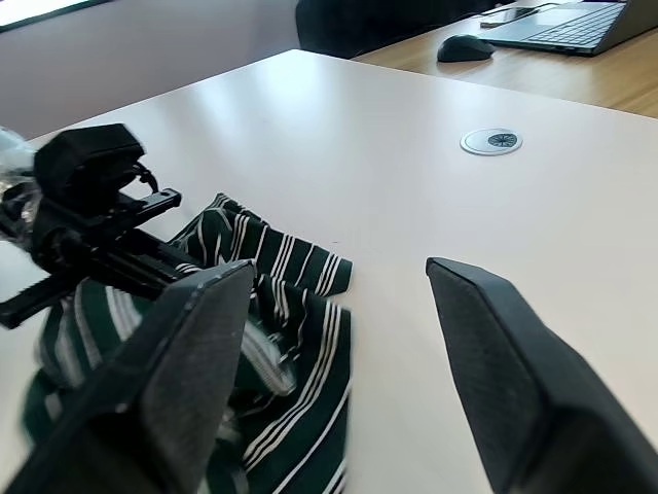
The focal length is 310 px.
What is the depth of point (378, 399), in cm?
16.7
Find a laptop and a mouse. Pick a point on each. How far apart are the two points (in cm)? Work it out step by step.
Laptop: pixel (577, 24), depth ≈ 57.4 cm
Mouse: pixel (465, 46), depth ≈ 55.3 cm
Difference across the image ≈ 23.6 cm
Depth difference = 57.4 − 55.3 = 2.1 cm
Distance = √(difference across the image² + depth difference²) = √(23.6² + 2.1²) = 23.7 cm
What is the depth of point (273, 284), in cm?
22.5
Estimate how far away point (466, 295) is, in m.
0.076
